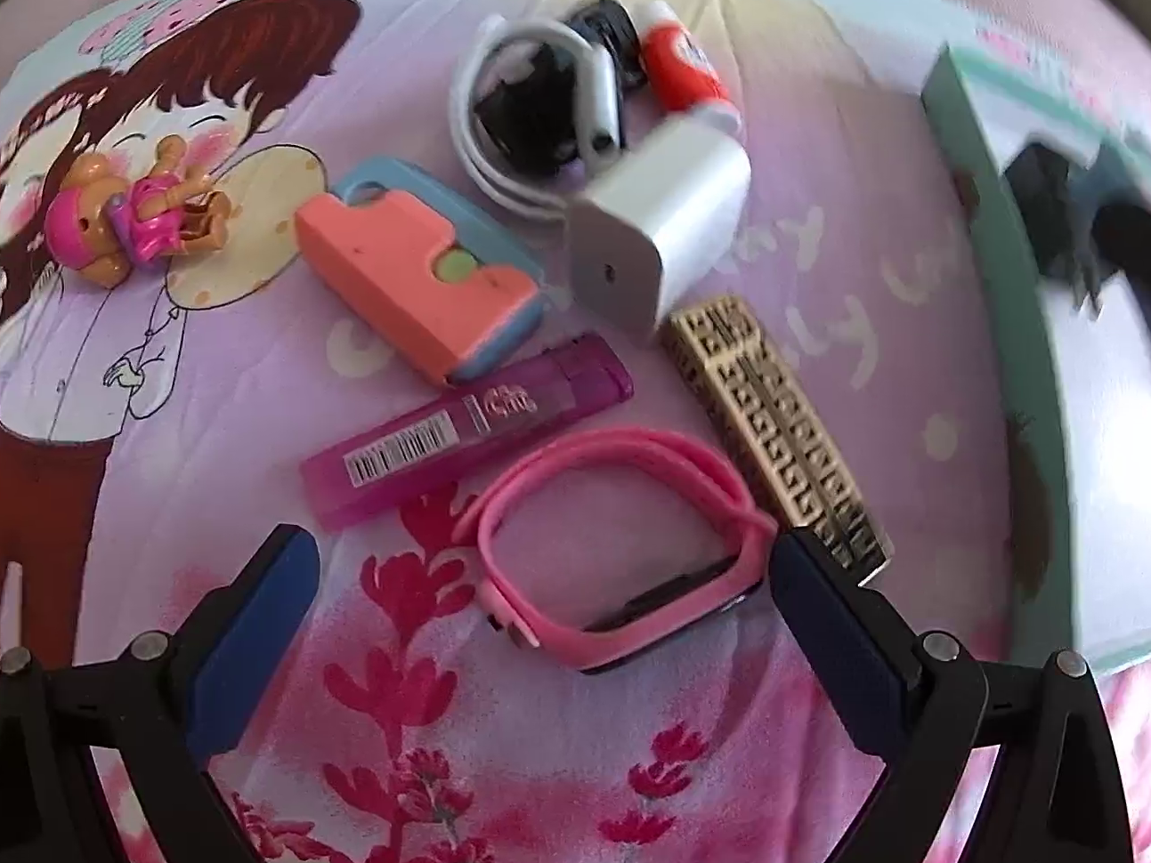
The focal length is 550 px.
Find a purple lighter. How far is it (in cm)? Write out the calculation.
Location: (468, 429)
Edge pixels: (306, 499), (619, 360)
Apparent span = √((619 − 306)² + (499 − 360)²) = 342 px
Actual span ≈ 8.0 cm
Distance from the camera = focal length × actual span / apparent span = 550 × 8.0 / 342 = 12.9 cm
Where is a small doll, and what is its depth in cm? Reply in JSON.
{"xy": [129, 215], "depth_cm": 13.1}
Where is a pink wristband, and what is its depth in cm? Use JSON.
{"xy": [622, 547], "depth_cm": 11.9}
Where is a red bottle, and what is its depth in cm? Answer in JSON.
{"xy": [682, 58], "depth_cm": 15.4}
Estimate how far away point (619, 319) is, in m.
0.136
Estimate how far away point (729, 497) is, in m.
0.115
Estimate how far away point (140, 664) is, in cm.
5.7
